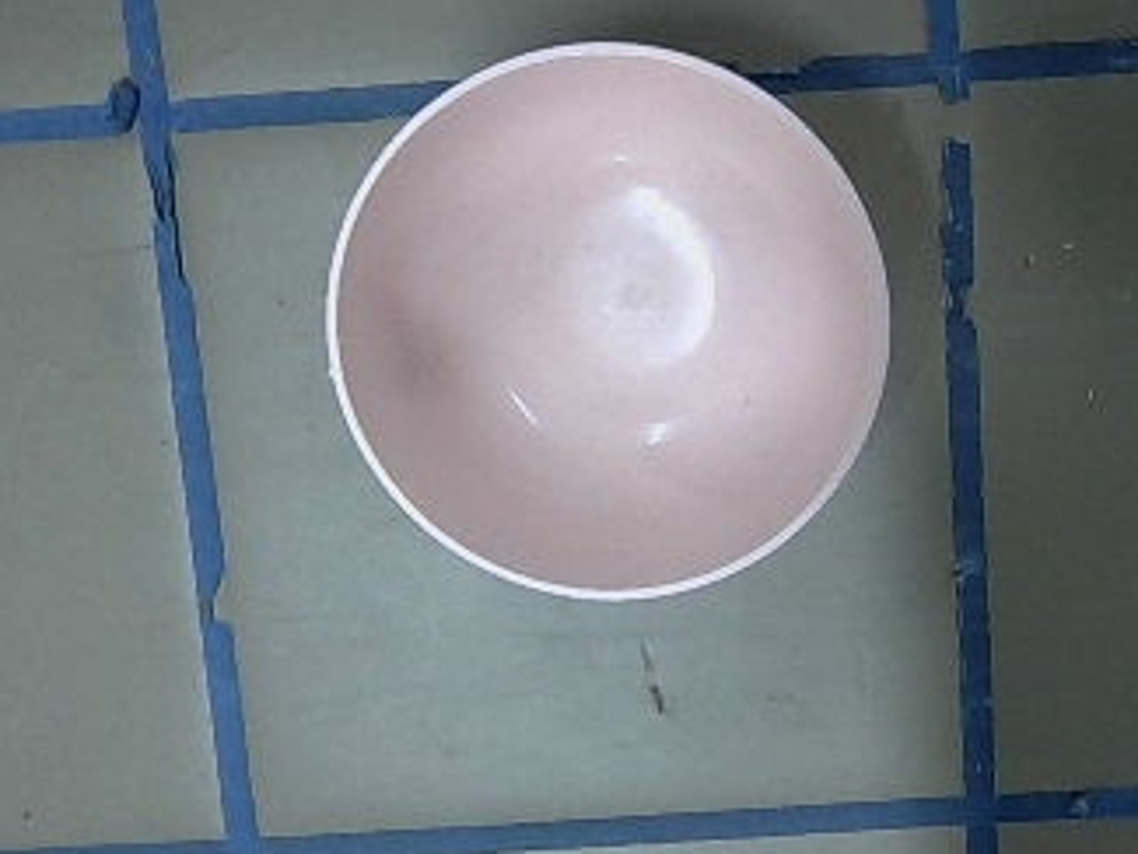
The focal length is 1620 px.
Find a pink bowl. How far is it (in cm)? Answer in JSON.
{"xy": [611, 278], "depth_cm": 48.7}
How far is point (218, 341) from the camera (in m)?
0.496
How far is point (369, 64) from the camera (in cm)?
48.2
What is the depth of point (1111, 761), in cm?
52.0
